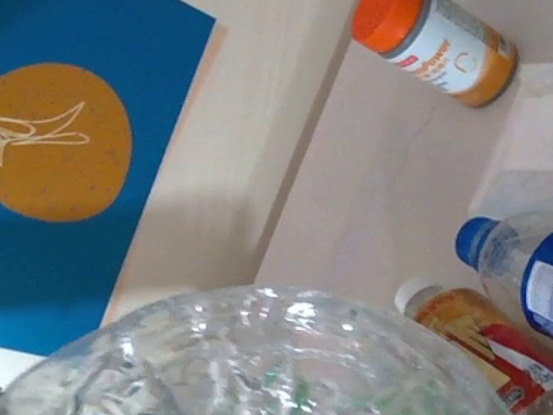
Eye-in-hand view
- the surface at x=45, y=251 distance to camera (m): 0.62
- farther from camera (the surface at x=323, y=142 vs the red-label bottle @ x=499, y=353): surface at x=323, y=142
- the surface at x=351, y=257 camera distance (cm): 50
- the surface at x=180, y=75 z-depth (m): 0.64
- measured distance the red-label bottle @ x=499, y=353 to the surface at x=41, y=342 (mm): 515
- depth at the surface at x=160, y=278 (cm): 68
